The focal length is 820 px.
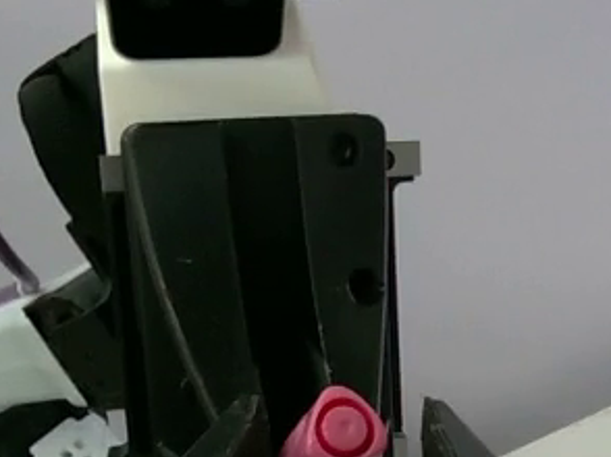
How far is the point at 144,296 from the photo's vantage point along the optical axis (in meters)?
0.189

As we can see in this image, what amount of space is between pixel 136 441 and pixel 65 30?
489 millimetres

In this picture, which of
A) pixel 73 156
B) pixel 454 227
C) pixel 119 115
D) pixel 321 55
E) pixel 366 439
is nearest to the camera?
pixel 366 439

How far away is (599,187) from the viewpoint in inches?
28.02

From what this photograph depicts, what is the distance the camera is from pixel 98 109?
0.862 ft

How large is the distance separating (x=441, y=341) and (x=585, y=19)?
0.301 metres

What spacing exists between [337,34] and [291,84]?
464mm

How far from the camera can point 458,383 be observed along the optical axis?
0.747m

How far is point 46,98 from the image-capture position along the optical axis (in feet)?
0.873

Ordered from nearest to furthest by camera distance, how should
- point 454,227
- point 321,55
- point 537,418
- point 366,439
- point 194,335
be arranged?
point 366,439
point 194,335
point 321,55
point 454,227
point 537,418

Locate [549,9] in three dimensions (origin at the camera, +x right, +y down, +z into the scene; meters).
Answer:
(0.199, -0.177, 0.669)

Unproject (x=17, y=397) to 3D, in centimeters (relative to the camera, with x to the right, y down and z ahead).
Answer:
(-16.2, 9.6, 45.9)

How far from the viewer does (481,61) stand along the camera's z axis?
0.674 meters

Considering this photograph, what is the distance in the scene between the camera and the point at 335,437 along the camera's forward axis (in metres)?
0.121

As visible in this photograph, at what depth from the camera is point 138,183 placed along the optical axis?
0.178m

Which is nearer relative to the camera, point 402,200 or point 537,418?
point 402,200

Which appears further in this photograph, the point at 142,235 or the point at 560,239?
the point at 560,239

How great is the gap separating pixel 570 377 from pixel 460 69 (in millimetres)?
310

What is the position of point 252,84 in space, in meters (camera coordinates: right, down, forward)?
(-0.013, -0.036, 0.208)

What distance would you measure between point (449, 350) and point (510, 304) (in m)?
0.069

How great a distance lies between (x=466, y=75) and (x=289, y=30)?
0.489 metres

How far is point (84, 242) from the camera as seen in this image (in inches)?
11.68

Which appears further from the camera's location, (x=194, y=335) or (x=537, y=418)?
(x=537, y=418)
